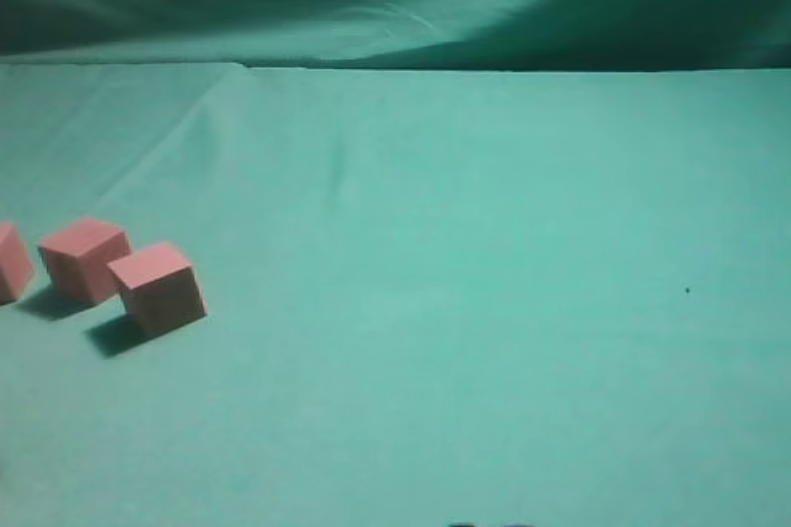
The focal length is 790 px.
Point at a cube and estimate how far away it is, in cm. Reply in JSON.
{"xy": [77, 254], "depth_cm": 38.5}
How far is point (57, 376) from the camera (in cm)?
34.7
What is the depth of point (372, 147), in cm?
53.9
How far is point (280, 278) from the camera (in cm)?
40.1
